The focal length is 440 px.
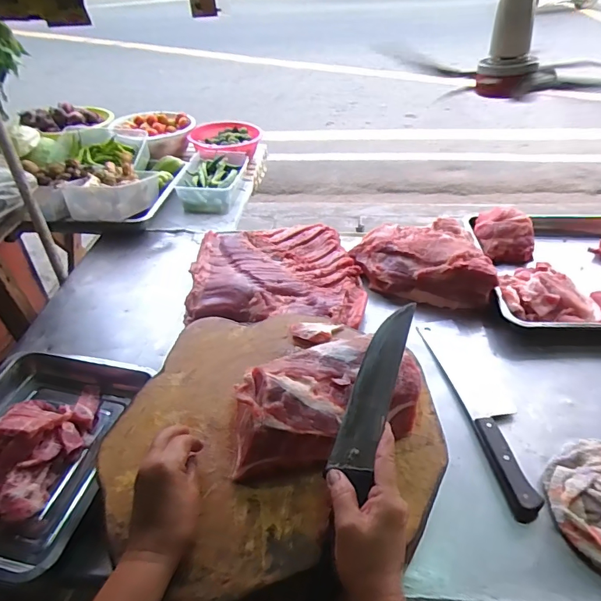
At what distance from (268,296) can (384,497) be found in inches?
18.67

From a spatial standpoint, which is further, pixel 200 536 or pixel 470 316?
pixel 470 316

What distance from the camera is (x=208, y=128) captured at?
56.21 inches

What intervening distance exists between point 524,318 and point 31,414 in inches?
32.40

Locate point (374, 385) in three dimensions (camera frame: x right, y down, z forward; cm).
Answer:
(7.9, 9.1, 47.3)

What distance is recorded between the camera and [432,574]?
0.520 m

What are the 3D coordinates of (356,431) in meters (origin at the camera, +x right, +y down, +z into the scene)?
(0.060, 0.140, 0.466)

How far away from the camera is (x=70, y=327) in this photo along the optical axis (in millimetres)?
820

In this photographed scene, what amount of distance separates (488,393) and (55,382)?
723 mm

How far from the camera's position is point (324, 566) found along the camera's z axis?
1.383 ft

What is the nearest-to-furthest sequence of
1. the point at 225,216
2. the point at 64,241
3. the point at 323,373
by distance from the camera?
the point at 323,373 → the point at 225,216 → the point at 64,241

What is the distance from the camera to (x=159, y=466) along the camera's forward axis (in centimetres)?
43.1

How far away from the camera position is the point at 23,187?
0.805 metres

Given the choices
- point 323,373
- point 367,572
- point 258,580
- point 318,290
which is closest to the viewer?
point 367,572

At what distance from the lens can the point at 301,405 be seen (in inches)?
19.12

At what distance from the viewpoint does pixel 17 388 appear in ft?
2.287

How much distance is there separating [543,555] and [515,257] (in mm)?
619

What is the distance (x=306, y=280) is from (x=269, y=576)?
52.9 cm

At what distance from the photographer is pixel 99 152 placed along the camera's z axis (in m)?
1.284

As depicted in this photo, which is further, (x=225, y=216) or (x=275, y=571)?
(x=225, y=216)

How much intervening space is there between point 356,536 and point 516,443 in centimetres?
36.9

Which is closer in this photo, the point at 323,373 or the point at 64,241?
the point at 323,373

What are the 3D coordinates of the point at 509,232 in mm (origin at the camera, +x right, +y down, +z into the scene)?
(456, -149, 958)
